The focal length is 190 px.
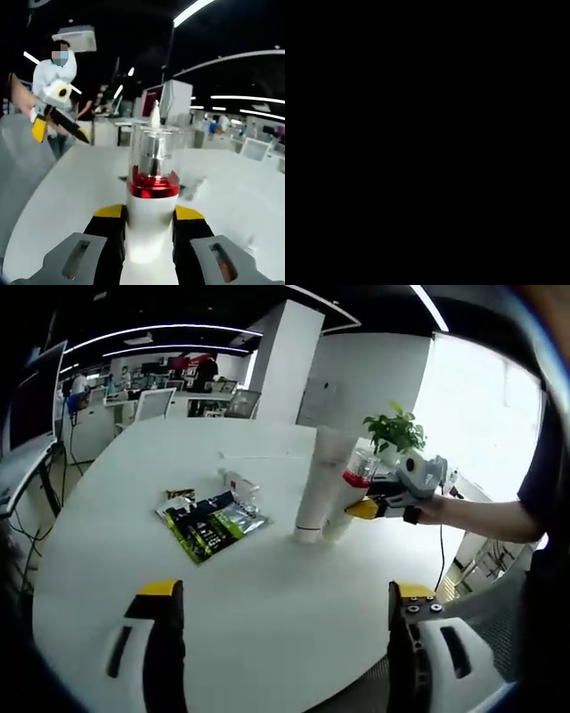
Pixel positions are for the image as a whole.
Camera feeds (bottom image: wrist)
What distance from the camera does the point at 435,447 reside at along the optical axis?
176.8 centimetres

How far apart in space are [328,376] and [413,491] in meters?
3.692

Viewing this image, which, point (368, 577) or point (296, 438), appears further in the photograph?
point (296, 438)

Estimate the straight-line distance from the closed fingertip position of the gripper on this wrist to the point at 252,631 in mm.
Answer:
112

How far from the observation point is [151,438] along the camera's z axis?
0.547 m

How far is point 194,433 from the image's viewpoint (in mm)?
655

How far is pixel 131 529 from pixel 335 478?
1.083 ft

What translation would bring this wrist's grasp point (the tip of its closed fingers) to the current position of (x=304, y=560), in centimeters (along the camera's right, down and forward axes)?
(2.8, 4.4, 15.1)

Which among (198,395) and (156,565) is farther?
(198,395)

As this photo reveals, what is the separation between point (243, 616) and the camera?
181mm

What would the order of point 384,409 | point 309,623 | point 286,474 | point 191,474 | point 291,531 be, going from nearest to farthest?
1. point 309,623
2. point 291,531
3. point 191,474
4. point 286,474
5. point 384,409

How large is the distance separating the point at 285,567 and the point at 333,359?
13.189ft

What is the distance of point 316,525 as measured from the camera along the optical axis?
28.7 cm

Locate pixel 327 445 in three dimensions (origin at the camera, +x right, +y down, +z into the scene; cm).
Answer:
(4.9, -6.5, 22.2)

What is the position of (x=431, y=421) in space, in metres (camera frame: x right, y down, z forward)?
(1.841, -0.992, 1.746)

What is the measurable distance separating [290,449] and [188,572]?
0.590 m

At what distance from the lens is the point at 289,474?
0.512 m

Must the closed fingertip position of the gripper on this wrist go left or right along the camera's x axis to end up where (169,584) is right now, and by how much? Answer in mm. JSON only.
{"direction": "left", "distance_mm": 66}

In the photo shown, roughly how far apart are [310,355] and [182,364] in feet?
10.284

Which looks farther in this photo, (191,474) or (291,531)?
(191,474)

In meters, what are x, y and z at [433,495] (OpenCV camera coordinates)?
(0.264, -0.006, 0.268)

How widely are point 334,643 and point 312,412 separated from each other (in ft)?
12.492

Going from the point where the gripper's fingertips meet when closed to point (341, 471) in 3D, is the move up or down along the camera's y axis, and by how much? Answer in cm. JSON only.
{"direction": "up", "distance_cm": 8.7}

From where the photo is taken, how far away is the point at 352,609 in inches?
8.42

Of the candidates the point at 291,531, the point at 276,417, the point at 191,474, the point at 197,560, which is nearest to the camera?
the point at 197,560

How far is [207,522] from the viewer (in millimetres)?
287

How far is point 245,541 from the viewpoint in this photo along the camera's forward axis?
11.00 inches
